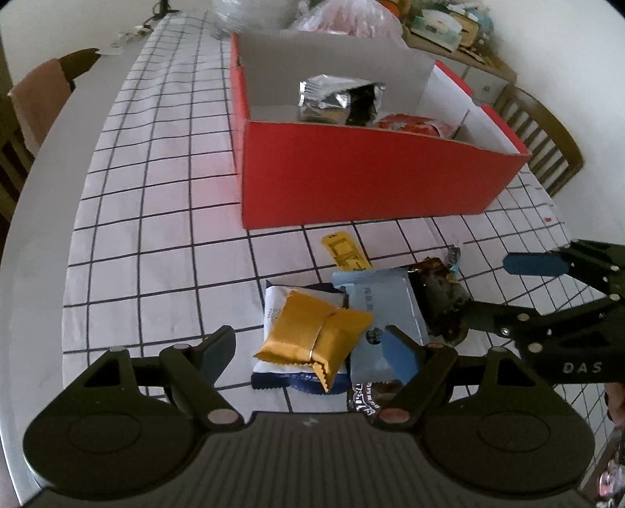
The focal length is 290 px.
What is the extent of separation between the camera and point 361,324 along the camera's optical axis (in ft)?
0.548

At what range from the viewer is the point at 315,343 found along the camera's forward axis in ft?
0.523

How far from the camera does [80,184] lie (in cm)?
23.3

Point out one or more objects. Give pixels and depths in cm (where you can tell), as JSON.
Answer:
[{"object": "silver foil bag", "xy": [337, 100], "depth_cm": 14.4}, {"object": "gold packet", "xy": [313, 336], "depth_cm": 16.1}, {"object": "red cardboard box", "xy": [363, 176], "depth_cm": 20.5}, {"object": "red packet", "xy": [414, 123]}, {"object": "yellow sachet", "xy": [345, 250], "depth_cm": 23.2}, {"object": "pale blue packet", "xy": [384, 305], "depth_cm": 18.7}]

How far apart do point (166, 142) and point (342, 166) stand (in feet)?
0.695

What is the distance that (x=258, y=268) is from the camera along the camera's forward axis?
0.224m

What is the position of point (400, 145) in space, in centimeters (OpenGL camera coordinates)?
(6.1, 7.7, -17.9)

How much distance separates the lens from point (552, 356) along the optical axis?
0.309 feet

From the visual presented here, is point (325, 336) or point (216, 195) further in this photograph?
point (216, 195)

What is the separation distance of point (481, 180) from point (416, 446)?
262 mm

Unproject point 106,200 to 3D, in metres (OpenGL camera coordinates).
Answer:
(-0.196, 0.058, -0.229)

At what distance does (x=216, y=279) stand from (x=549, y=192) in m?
1.110

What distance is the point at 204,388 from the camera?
2.75 inches

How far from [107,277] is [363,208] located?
0.731 feet

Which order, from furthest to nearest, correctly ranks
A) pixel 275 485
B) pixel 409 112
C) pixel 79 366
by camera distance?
1. pixel 409 112
2. pixel 79 366
3. pixel 275 485

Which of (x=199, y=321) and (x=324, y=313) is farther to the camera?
(x=199, y=321)

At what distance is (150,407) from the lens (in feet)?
0.188

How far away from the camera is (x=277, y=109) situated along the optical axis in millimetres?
338
